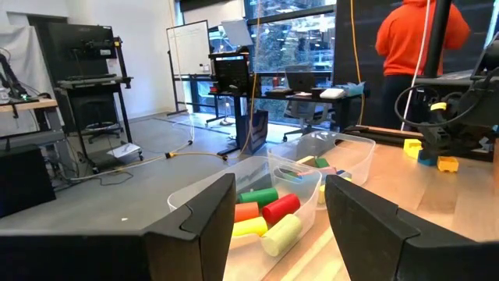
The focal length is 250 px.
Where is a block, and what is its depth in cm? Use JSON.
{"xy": [447, 165], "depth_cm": 53.2}
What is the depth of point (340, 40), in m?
2.936
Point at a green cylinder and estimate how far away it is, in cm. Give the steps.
Position in the image: (263, 196)
Edge pixels: (240, 202), (278, 195)
Span in the image = sqrt((278 - 240)^2 + (202 - 195)^2) = 39 px
Actual span: about 6.2 cm
Distance from the camera = focal length * actual span / span in the image = 250 * 6.2 / 39 = 39.7 cm
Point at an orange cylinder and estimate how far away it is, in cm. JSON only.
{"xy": [246, 210], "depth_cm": 37.8}
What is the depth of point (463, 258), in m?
0.042
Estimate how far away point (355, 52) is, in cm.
285.7
